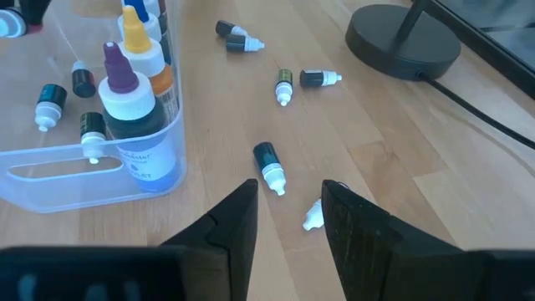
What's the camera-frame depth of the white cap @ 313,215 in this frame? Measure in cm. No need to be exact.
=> Approximately 21 cm.
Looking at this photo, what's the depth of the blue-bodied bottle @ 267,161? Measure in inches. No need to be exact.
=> Looks like 9 in.
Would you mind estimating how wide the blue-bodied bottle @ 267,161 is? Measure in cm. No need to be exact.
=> Somewhere near 2 cm.
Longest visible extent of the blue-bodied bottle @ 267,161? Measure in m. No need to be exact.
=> I'd guess 0.05 m.
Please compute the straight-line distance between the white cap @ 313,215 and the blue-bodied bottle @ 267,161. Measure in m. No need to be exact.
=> ~0.06 m
